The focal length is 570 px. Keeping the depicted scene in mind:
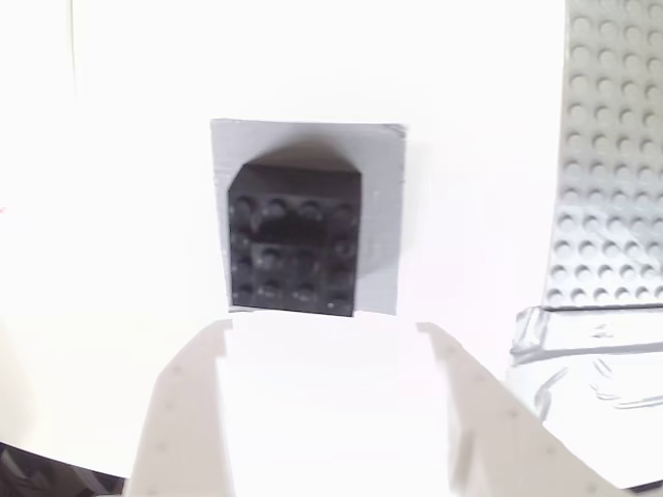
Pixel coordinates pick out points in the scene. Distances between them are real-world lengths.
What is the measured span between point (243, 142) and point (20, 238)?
95 millimetres

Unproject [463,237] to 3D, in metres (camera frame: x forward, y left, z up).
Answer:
(0.158, -0.033, -0.004)

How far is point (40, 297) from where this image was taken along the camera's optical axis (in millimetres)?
178

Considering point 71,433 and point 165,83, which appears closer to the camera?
point 165,83

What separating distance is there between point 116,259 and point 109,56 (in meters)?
0.065

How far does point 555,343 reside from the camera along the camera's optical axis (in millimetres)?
169

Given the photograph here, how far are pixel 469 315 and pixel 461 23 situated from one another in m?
0.087

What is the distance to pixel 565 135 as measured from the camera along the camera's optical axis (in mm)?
144

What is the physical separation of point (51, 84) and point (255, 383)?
4.73 inches

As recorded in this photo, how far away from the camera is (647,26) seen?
0.129m

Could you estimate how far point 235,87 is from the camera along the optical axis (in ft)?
0.477

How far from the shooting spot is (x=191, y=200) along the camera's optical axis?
15.9cm

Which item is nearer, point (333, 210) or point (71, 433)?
point (333, 210)

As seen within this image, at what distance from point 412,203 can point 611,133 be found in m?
0.062

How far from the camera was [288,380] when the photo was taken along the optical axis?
18.0cm

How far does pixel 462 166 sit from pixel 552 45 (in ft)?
0.141

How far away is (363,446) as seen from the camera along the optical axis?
0.622 ft

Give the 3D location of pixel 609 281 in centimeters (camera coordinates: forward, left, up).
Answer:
(15.9, -8.2, -1.8)

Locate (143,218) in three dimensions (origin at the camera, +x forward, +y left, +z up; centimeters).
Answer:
(16.2, 6.3, 0.1)

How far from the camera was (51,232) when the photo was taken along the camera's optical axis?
0.548 ft
